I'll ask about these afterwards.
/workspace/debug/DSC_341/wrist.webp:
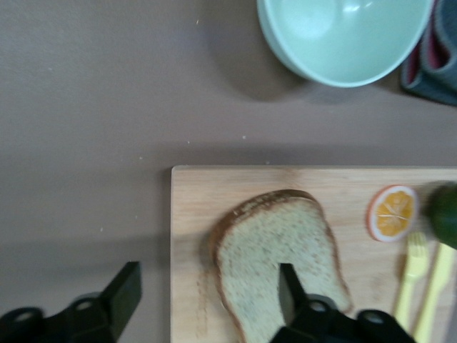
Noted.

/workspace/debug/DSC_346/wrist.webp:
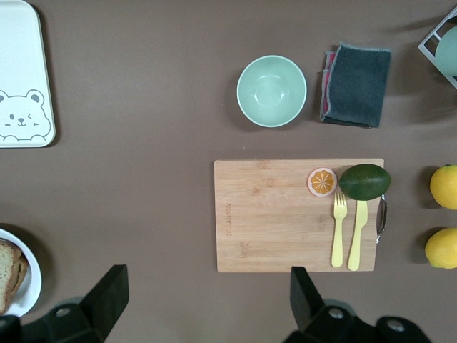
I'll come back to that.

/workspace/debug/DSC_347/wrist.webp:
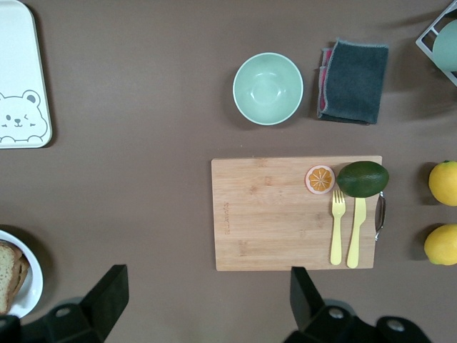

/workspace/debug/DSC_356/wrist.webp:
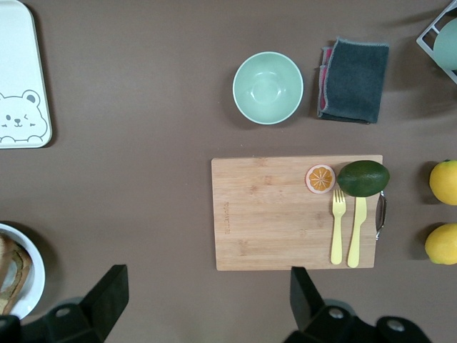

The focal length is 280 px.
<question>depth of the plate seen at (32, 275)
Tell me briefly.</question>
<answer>Estimated at 59.0 cm.</answer>
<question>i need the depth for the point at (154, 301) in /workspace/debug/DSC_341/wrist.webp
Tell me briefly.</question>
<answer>Around 24.3 cm.</answer>
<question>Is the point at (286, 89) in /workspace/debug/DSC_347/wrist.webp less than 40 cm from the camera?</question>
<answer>Nope</answer>
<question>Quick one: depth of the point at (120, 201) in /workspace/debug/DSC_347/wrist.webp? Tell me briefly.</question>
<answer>Looks like 58.0 cm.</answer>
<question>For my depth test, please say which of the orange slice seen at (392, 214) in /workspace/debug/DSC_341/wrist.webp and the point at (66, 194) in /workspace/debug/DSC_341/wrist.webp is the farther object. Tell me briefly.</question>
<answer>The orange slice seen at (392, 214) in /workspace/debug/DSC_341/wrist.webp is the more distant one.</answer>
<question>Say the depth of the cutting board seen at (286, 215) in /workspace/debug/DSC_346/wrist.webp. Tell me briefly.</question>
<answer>It's 56.2 cm away.</answer>
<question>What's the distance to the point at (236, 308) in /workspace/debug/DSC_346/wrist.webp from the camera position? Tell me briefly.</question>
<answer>It's 61.5 cm away.</answer>
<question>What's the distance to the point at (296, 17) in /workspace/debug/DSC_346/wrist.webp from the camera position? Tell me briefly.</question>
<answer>The depth is 50.7 cm.</answer>
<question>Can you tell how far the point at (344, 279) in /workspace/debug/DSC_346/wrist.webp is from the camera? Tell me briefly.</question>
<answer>The depth is 59.4 cm.</answer>
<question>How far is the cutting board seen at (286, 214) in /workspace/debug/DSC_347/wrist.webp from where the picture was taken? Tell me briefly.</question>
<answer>Looks like 56.0 cm.</answer>
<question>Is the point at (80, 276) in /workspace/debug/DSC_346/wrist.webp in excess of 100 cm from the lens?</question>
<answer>Nope</answer>
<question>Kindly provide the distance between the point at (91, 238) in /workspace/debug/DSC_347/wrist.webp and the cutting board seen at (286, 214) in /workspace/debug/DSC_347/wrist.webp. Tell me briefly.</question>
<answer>It comes to 42.0 cm.</answer>
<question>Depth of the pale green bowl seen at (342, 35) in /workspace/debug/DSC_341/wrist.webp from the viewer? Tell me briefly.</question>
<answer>It's 21.9 cm away.</answer>
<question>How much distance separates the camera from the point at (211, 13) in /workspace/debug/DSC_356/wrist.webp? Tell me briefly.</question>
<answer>About 50.6 cm from the camera.</answer>
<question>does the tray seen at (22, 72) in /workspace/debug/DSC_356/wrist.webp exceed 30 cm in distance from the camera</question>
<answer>Yep</answer>
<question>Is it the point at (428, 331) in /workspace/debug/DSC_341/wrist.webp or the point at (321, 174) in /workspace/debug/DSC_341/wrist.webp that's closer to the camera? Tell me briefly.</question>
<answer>The point at (321, 174) in /workspace/debug/DSC_341/wrist.webp is closer.</answer>
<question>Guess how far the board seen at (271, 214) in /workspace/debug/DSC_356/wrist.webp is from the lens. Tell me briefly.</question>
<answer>Its depth is about 56.0 cm.</answer>
